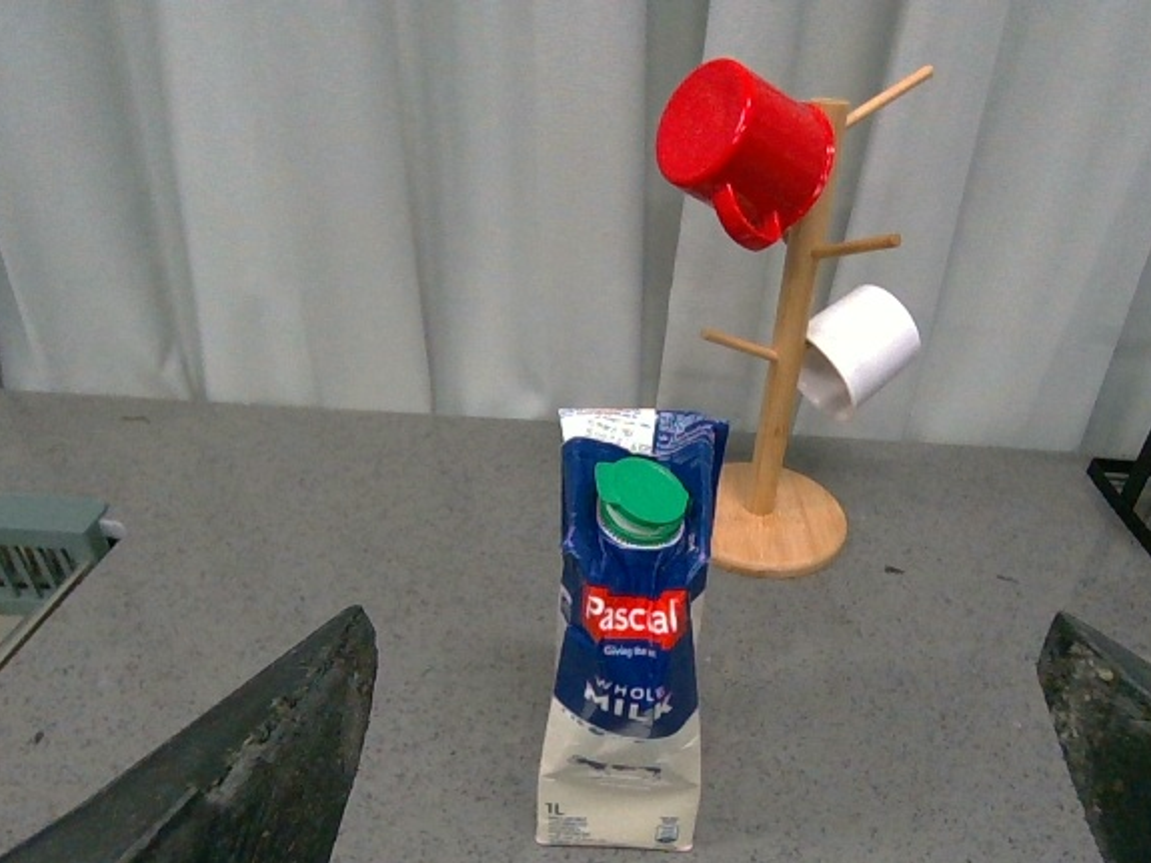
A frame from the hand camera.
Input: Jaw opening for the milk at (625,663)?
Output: Width-wise, the milk at (625,663) comes in at 4.9 cm.
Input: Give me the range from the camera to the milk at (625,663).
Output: The camera sees the milk at (625,663) at a depth of 28.2 cm.
